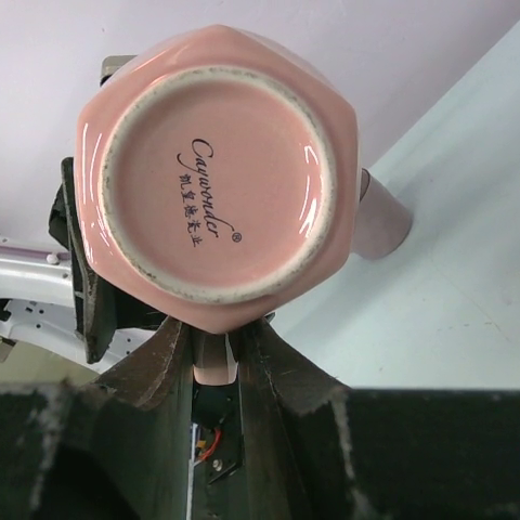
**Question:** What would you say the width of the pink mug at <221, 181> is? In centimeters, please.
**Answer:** About 6.3 cm

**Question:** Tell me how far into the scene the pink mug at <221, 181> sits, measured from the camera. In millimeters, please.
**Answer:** About 88 mm

